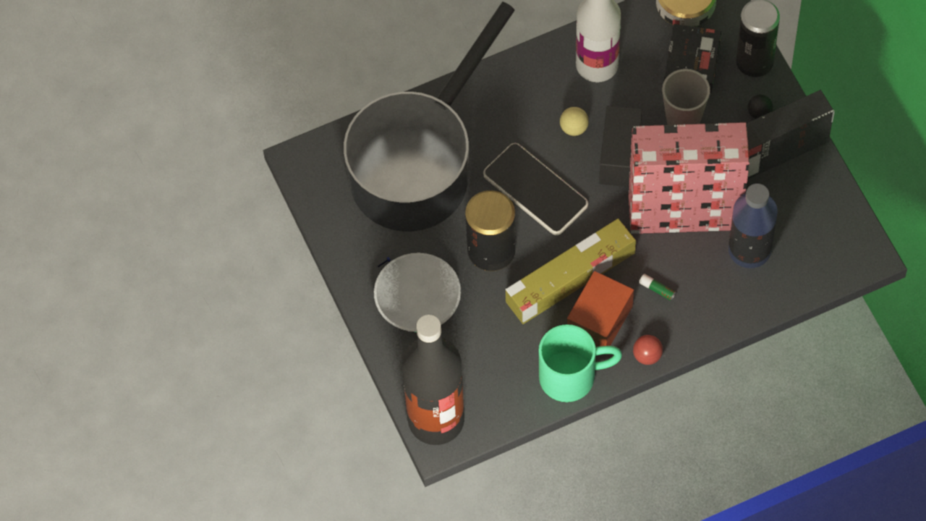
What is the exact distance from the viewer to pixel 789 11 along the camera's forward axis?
521.8 centimetres

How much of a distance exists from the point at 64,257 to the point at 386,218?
1.006 meters

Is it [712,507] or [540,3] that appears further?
[540,3]

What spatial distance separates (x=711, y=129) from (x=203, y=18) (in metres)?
1.424

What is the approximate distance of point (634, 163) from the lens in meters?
4.047

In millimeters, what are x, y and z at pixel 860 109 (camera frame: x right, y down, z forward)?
(594, -226, 4601)

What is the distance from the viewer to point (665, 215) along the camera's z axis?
417.9 centimetres

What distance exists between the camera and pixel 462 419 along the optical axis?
408.6cm

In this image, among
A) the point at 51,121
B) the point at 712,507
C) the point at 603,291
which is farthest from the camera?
the point at 51,121

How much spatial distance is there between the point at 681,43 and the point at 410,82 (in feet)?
3.089

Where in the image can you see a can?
(757, 37)

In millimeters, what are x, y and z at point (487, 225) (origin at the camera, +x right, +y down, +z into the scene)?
(33, -47, 4101)

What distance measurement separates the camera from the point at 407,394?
13.091 ft

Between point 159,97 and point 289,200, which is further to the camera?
point 159,97

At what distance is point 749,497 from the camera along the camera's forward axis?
4840 mm

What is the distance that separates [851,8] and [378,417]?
103.7cm

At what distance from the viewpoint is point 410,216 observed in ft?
13.753

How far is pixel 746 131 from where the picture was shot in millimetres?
4186

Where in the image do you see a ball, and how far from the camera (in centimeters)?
[574, 121], 426.2 centimeters
